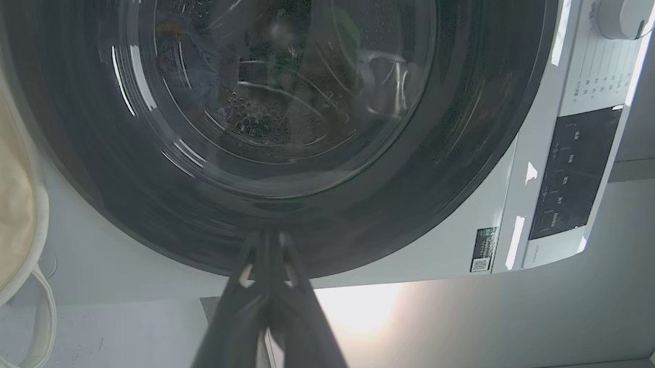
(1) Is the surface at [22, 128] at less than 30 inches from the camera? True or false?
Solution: true
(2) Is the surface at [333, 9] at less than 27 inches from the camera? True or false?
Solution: true
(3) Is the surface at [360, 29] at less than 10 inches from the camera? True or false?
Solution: false
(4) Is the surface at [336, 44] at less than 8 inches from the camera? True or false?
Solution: false
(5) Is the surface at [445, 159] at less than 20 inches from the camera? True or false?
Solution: true
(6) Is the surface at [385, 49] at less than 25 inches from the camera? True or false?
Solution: true
